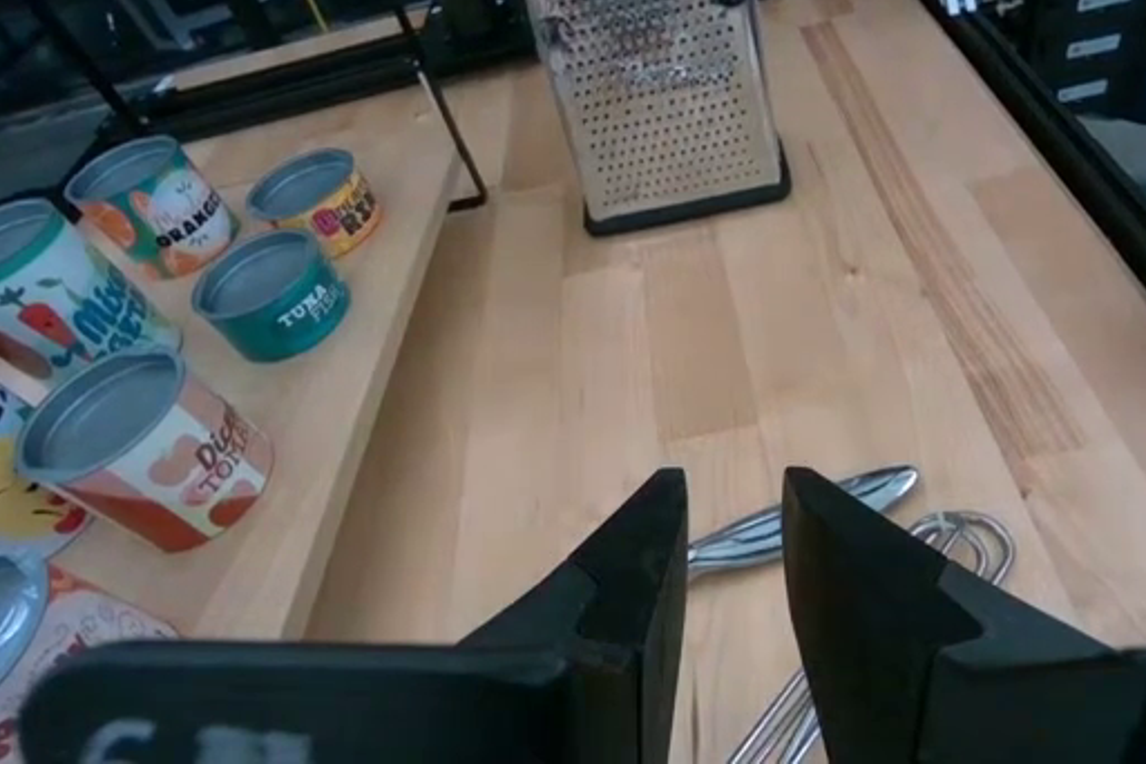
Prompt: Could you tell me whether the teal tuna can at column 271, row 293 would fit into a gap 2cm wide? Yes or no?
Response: No

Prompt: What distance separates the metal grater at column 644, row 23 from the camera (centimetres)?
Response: Depth: 35.9cm.

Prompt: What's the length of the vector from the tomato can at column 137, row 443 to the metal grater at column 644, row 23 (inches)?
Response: About 11.3in.

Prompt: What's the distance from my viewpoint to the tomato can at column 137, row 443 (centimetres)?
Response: Approximately 25.3cm.

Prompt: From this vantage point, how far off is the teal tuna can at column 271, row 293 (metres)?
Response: 0.348m.

